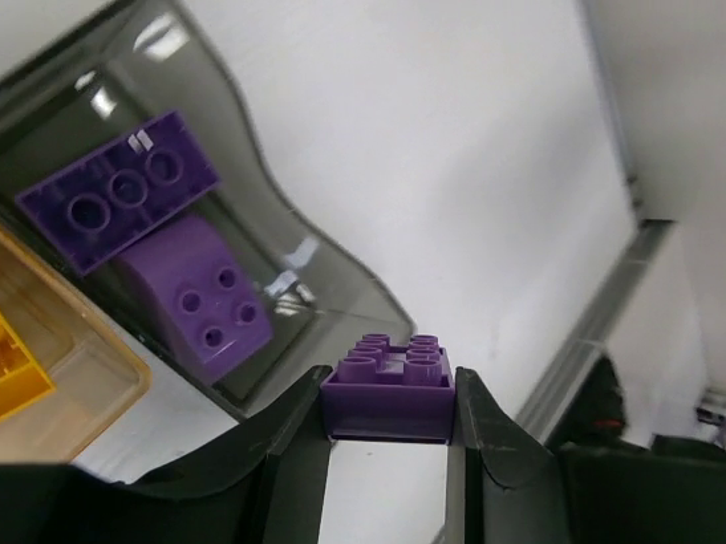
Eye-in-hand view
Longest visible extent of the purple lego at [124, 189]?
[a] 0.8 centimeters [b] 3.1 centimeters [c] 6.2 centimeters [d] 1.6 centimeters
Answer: c
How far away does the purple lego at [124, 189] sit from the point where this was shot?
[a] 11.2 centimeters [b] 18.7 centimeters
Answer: b
